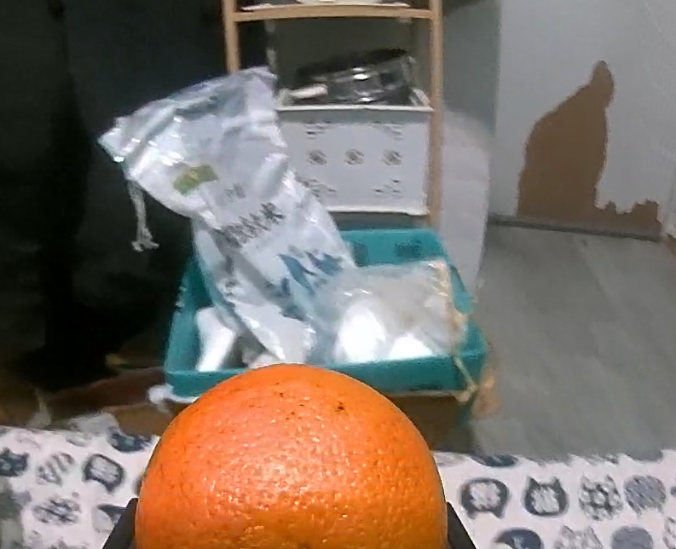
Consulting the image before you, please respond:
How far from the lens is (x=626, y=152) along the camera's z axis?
1525 millimetres

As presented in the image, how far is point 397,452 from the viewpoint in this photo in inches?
3.52

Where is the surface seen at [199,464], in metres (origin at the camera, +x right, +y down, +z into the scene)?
(-0.024, 0.032, 0.084)

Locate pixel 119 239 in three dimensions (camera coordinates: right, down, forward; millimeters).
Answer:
(-284, -55, 653)

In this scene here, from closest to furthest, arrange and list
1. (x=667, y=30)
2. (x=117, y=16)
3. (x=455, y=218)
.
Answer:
(x=117, y=16) < (x=455, y=218) < (x=667, y=30)

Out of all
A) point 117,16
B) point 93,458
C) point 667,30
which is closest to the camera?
point 93,458

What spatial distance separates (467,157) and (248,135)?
617mm

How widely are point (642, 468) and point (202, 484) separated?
1.392 ft

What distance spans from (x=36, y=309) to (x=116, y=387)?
26.5 cm

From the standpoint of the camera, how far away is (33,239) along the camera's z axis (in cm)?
59.5

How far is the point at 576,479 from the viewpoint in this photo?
0.370m

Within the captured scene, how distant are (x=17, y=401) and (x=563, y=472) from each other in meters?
0.971

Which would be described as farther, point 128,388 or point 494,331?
point 494,331

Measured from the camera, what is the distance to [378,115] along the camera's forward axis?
71.5cm

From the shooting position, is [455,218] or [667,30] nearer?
[455,218]

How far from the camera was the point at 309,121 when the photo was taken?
722mm

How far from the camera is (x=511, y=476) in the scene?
373 millimetres

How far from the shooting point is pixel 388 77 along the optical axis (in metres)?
0.819

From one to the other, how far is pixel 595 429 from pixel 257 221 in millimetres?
767

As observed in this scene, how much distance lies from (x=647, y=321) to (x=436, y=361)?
3.309 feet

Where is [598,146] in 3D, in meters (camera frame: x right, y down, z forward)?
(0.833, -0.445, 1.524)

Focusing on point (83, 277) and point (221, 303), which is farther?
point (83, 277)

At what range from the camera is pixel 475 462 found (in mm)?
387
